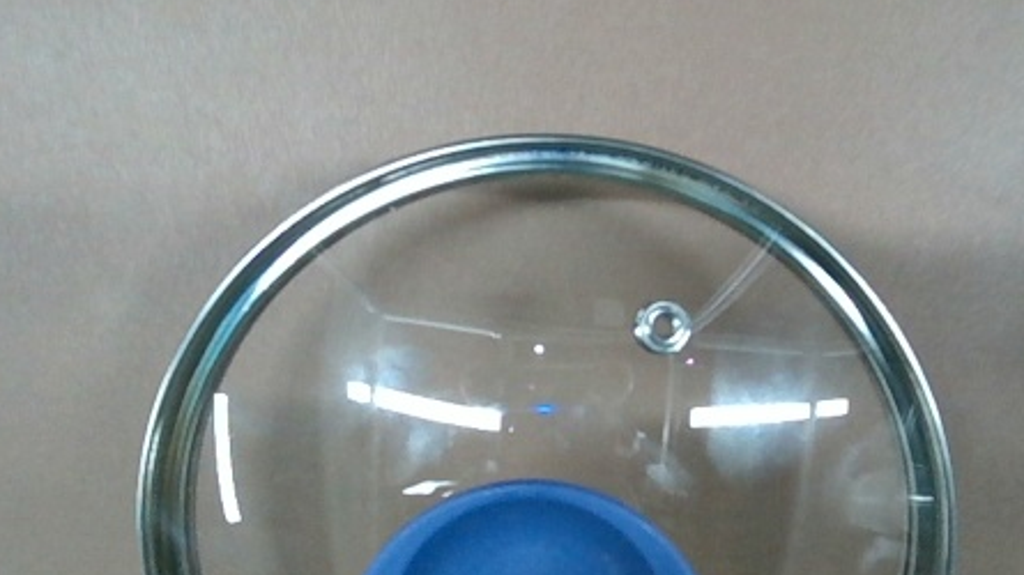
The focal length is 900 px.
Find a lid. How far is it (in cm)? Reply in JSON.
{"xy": [578, 313], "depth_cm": 21.9}
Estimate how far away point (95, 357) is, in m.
0.23
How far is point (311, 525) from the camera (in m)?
0.23
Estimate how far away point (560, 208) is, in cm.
21.7
